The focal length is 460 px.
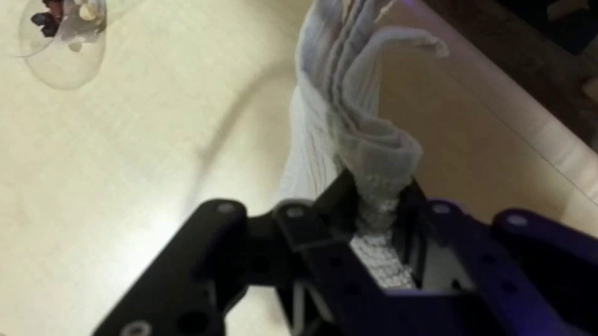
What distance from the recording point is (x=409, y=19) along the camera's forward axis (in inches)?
12.87

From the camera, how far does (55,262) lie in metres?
0.454

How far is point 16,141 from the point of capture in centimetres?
43.5

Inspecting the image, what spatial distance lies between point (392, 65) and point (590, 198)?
163 mm

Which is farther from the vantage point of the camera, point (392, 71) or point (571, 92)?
point (571, 92)

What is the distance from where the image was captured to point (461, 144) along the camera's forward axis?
336 millimetres

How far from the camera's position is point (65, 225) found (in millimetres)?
441

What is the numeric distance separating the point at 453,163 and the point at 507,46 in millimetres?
832

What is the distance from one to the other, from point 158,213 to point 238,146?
3.97 inches

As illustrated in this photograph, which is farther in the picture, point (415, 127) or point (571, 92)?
point (571, 92)

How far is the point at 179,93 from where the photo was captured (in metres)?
0.383

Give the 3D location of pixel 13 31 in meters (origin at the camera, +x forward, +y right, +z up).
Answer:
(0.412, -0.261, 0.126)

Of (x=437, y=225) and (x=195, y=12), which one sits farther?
(x=195, y=12)

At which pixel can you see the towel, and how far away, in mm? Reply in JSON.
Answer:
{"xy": [380, 156], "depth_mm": 144}

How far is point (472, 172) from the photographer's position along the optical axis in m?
0.338

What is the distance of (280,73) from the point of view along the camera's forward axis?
14.11 inches

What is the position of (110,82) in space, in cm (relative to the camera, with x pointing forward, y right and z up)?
(39.7, -16.4, 7.5)

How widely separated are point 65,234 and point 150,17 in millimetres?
226
